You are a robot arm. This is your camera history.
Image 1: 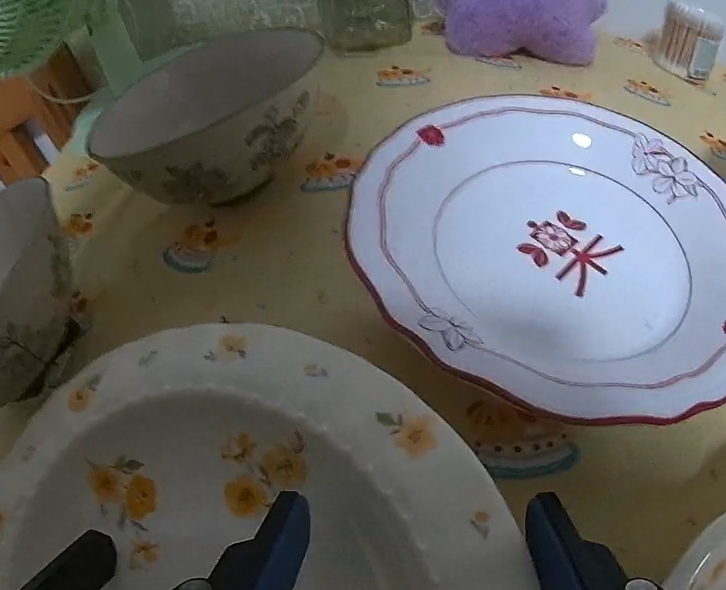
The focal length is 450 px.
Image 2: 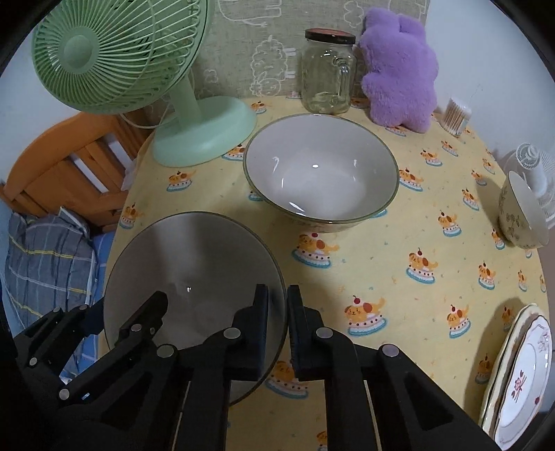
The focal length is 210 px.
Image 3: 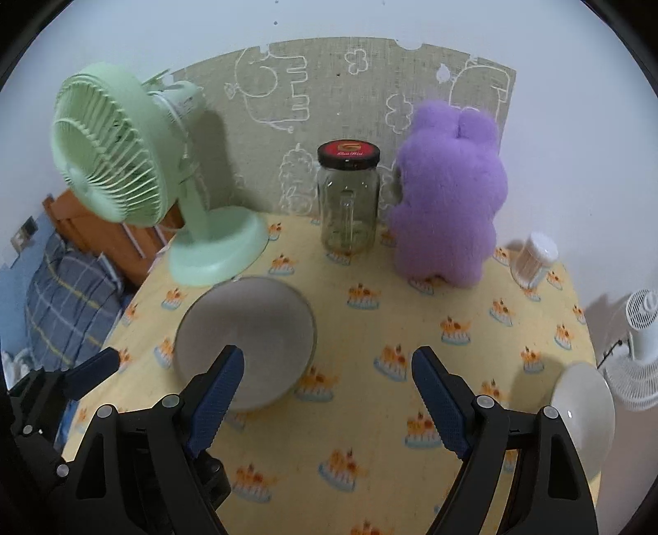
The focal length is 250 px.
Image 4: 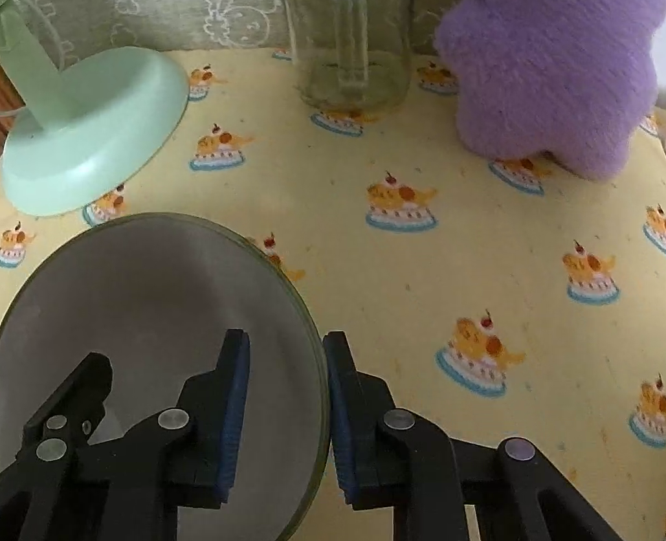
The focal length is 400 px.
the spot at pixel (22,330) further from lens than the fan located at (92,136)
no
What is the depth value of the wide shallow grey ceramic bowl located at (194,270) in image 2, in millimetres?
Looks like 152 millimetres.
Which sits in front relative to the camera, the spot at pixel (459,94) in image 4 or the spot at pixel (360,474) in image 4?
The spot at pixel (360,474) in image 4, it seems.
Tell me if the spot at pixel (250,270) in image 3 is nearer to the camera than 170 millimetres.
no
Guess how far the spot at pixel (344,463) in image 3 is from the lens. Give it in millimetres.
It's about 178 millimetres away.
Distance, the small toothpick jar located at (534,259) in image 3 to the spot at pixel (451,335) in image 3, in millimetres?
166 millimetres
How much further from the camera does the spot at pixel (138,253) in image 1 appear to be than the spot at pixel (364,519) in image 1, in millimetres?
Around 119 millimetres deeper.
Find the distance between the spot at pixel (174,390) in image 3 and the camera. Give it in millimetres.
About 220 millimetres from the camera.
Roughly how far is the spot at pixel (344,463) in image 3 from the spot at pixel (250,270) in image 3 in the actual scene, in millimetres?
About 256 millimetres.
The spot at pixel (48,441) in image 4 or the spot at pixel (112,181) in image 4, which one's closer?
The spot at pixel (48,441) in image 4 is the nearer one.
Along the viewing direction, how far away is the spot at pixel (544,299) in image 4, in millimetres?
Roughly 181 millimetres from the viewpoint.
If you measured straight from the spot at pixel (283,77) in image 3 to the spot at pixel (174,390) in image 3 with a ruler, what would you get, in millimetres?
That's roughly 398 millimetres.
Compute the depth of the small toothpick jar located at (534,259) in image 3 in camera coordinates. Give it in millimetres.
Approximately 253 millimetres.
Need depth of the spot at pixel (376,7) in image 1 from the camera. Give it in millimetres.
Roughly 309 millimetres from the viewpoint.
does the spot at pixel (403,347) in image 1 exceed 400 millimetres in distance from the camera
no
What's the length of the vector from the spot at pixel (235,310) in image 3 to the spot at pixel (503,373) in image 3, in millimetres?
About 290 millimetres apart.
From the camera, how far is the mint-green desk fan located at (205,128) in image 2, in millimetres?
259 millimetres.
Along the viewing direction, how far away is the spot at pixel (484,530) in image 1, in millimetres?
Roughly 94 millimetres from the viewpoint.
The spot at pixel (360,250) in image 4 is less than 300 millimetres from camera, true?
yes
